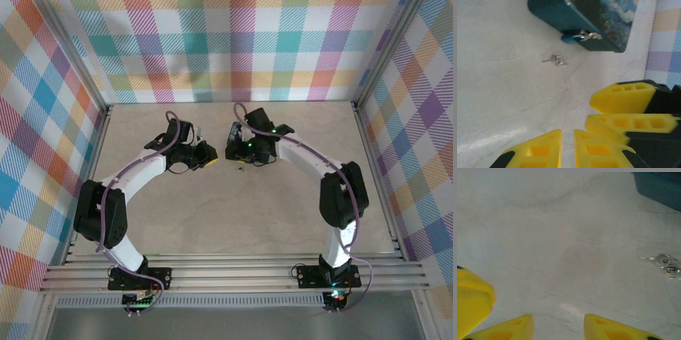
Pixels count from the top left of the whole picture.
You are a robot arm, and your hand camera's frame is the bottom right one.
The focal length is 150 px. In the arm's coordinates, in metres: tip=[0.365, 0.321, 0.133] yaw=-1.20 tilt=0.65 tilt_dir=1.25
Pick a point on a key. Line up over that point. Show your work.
Key: pixel (663, 262)
Going straight down, the gripper lands at: (604, 286)
Offset right in the picture ≈ 0.060 m
Offset up in the picture ≈ 0.031 m
Picture right, in the arm's axes = (cos(yaw), sin(yaw)) = (cos(-1.20), sin(-1.20)) = (0.362, -0.932)
Picture up, in the arm's axes = (-sin(yaw), cos(yaw)) = (0.932, 0.362)
Move = offset right × picture right + offset up × picture up = 0.060 × (0.362, -0.932) + 0.031 × (0.932, 0.362) = (0.051, -0.045) m
Goal = tip + move = (0.365, 0.321) + (0.051, -0.045) = (0.416, 0.276) m
Length of the move = √(0.051² + (-0.045)²) = 0.068 m
Lined up before moving (within 0.02 m)? 0.068 ≥ 0.02, so no
